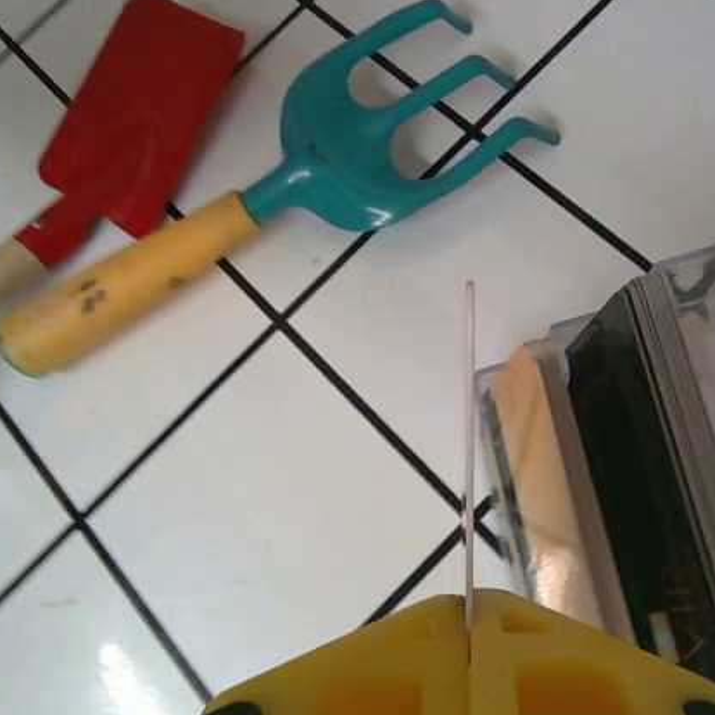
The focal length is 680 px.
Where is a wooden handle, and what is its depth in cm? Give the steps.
Location: (68, 322)
Endpoints: (7, 358), (250, 215)
Size in the image = √((250 − 7)² + (358 − 215)²) = 282 px
Physical size ≈ 9.9 cm
Distance = focal length × physical size ÷ size in the image = 680 × 9.9 ÷ 282 = 23.9 cm
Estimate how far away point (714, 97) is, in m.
0.237
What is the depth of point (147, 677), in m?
0.221
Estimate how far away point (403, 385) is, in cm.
23.1
